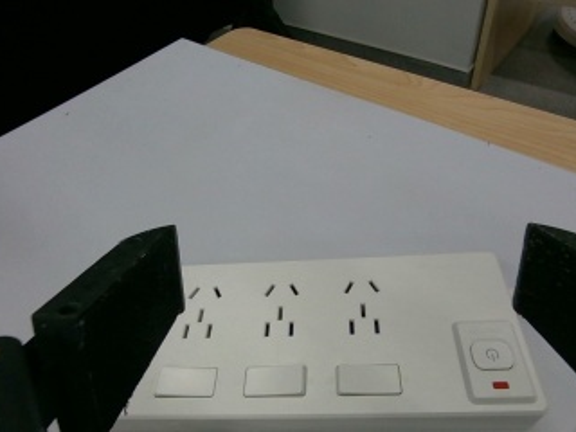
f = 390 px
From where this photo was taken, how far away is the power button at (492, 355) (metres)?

about 0.175 m

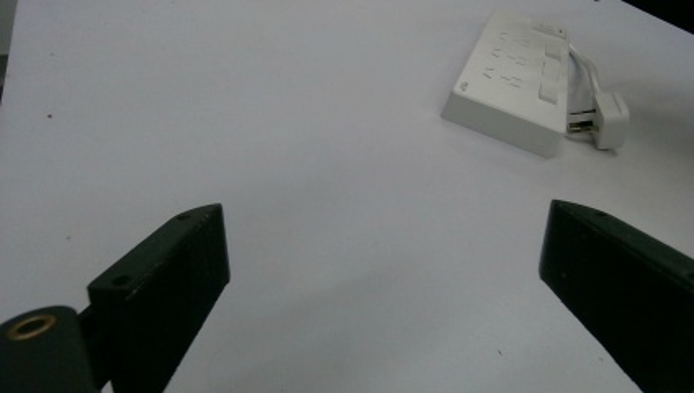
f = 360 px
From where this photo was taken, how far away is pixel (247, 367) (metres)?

about 0.142 m

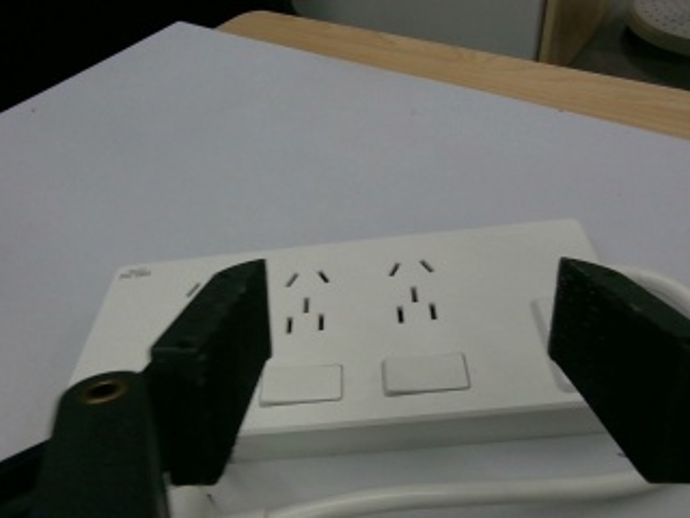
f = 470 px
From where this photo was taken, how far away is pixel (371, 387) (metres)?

about 0.163 m

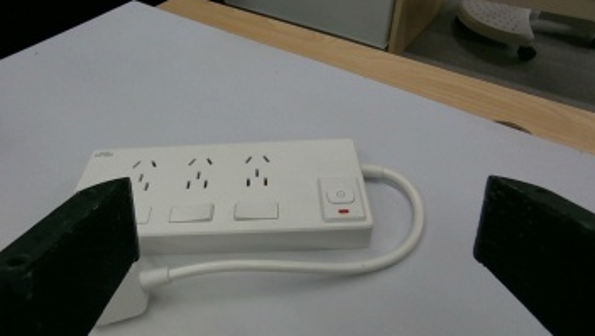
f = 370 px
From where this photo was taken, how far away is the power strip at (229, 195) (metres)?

about 0.257 m

